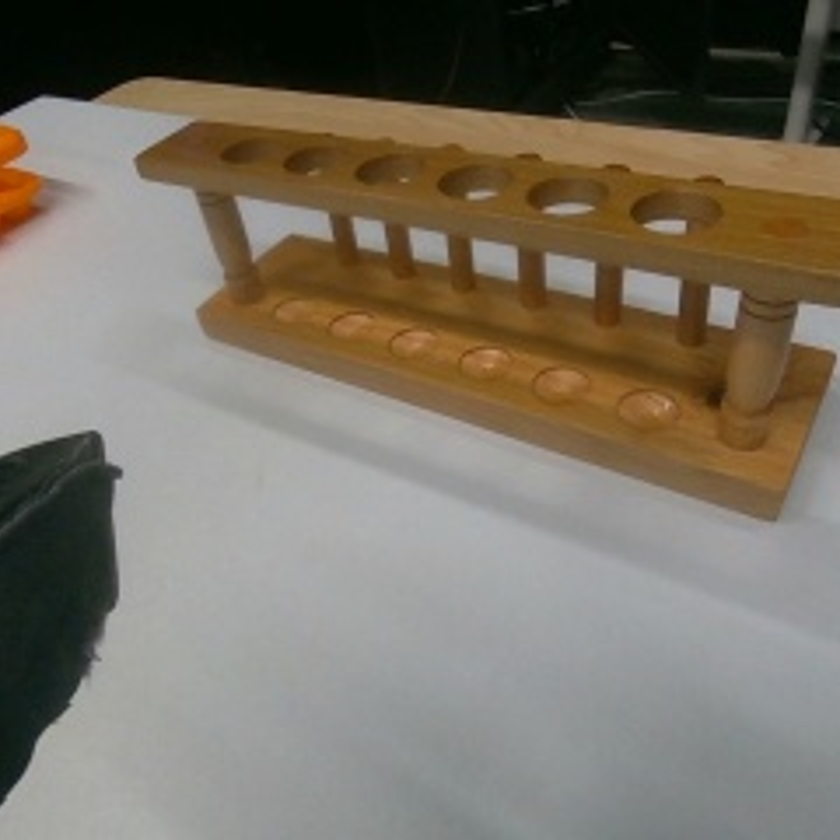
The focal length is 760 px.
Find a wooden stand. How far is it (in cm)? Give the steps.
Position in the image: (670, 397)
Edge pixels: (141, 173), (832, 366)
Apparent span = sqrt((832 - 141)**2 + (366 - 173)**2) = 717 px
True span ~ 25.0 cm
Depth = focal length * true span / apparent span = 760 * 25.0 / 717 = 26.5 cm
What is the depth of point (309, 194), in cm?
24.4
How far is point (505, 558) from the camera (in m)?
0.23
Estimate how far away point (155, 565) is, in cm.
24.9
